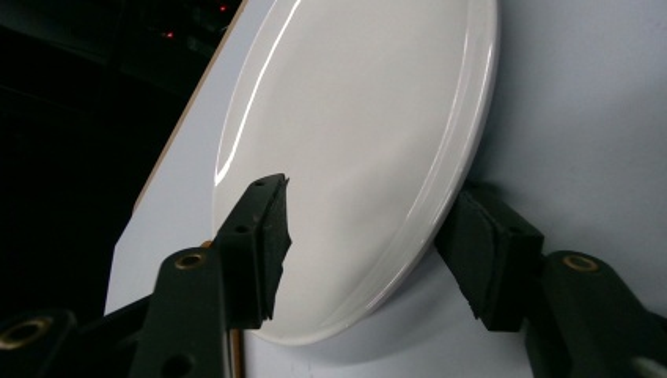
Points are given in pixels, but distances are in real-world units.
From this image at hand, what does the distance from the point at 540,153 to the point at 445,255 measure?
0.130ft

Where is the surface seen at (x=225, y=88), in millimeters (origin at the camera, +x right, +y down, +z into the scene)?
(-105, -98, 335)

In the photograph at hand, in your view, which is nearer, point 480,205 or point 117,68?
point 480,205

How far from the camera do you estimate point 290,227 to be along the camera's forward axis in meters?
0.171

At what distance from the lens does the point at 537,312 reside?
0.211 ft

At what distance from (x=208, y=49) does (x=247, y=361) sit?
187.5 centimetres

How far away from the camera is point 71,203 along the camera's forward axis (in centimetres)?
132.8

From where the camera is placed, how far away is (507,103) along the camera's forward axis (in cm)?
10.6

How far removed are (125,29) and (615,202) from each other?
4.538 feet

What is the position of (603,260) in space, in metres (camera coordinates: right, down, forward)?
(0.062, 0.016, 0.078)

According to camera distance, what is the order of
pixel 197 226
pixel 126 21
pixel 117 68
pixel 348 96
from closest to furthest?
pixel 348 96, pixel 197 226, pixel 126 21, pixel 117 68

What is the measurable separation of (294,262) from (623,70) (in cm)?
13.4

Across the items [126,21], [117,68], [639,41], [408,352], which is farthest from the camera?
[117,68]

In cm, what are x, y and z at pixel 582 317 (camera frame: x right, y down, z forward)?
(3.7, 1.9, 5.1)

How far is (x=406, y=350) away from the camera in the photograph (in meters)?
0.111

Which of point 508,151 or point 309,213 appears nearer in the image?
point 508,151

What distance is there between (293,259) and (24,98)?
1624 mm

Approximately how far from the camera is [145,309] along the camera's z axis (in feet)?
0.222

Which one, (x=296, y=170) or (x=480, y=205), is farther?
(x=296, y=170)

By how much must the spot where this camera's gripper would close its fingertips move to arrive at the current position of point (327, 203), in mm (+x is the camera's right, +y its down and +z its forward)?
(-11, 0, 40)

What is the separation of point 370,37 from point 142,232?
47.9 centimetres

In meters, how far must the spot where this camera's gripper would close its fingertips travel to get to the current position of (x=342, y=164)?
0.042

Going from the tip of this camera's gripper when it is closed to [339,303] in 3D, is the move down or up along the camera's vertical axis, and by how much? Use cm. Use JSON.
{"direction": "down", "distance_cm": 3.6}

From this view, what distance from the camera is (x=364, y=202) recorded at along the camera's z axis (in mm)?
133

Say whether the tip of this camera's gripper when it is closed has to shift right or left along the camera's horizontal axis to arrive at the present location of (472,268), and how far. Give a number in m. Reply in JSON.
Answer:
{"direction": "right", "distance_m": 0.022}

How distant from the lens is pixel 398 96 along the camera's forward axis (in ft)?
0.435

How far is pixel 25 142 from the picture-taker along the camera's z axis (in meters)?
1.273
